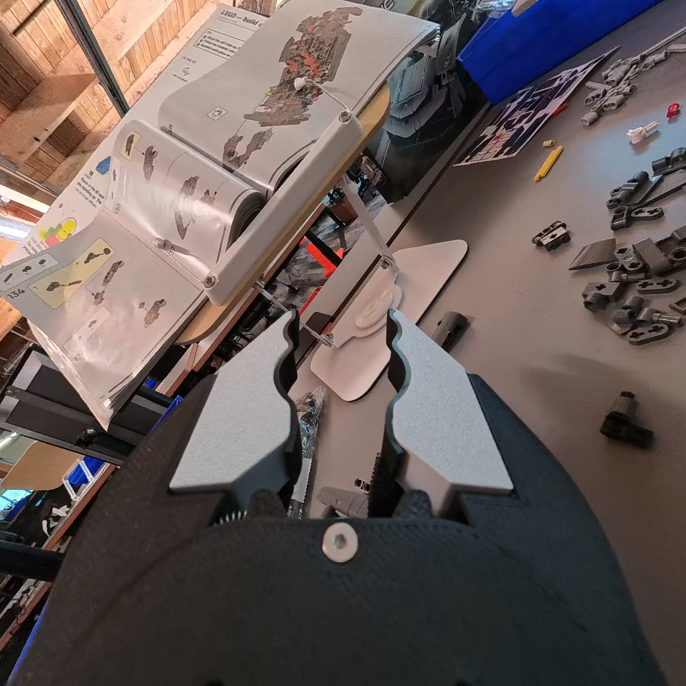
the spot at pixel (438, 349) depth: 0.10 metres
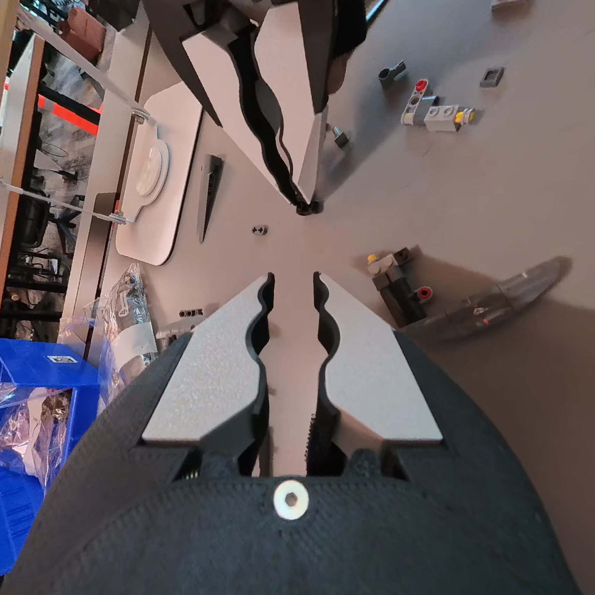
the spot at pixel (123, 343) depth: 0.31 metres
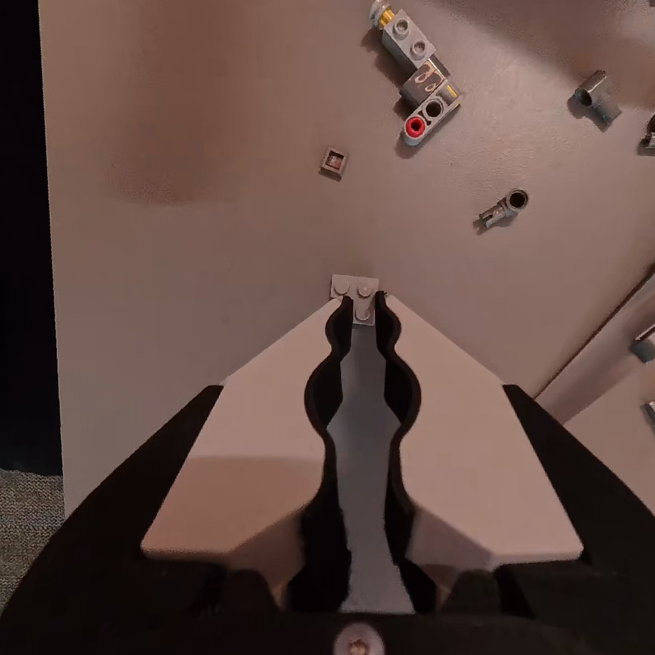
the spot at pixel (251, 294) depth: 0.16 metres
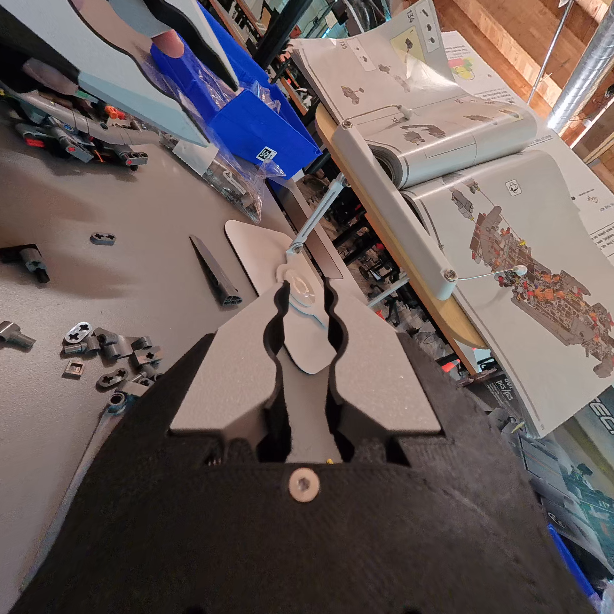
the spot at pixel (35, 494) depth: 0.11 metres
